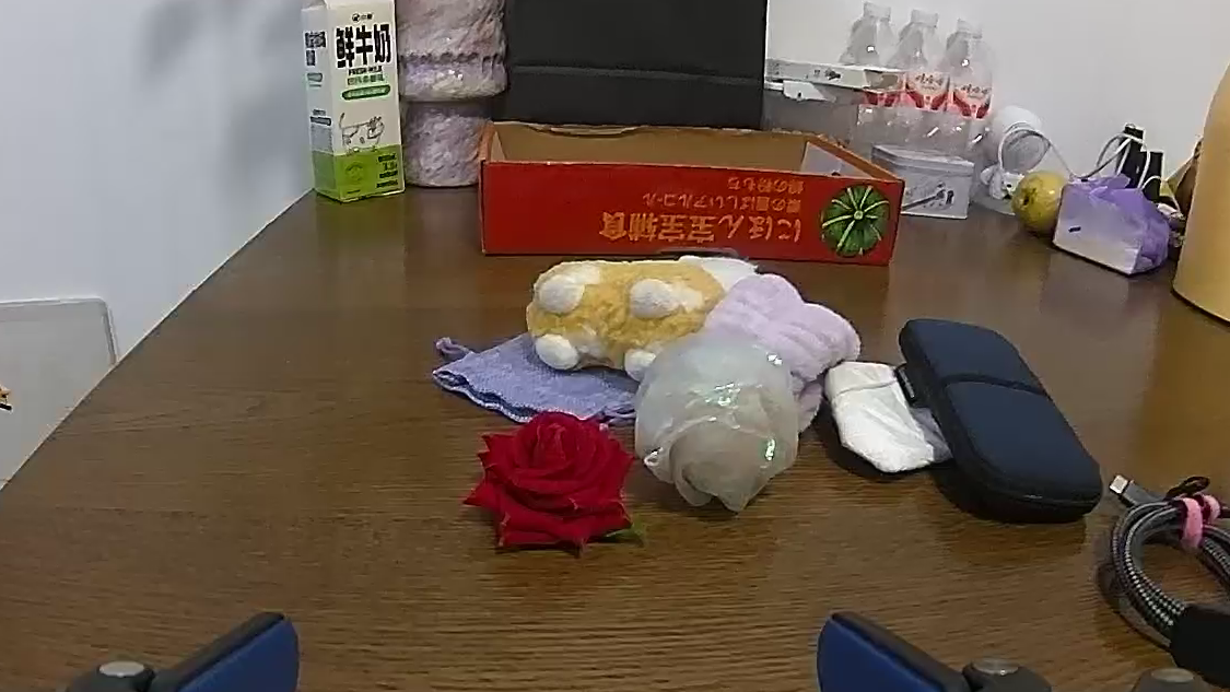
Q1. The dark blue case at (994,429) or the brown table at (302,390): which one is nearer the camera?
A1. the dark blue case

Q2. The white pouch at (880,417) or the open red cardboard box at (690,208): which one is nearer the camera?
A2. the white pouch

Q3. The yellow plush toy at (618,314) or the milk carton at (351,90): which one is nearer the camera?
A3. the yellow plush toy

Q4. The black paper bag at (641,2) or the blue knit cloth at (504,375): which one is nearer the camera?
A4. the blue knit cloth

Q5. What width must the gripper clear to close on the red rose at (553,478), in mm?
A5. approximately 55 mm

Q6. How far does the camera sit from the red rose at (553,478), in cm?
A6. approximately 28.2 cm

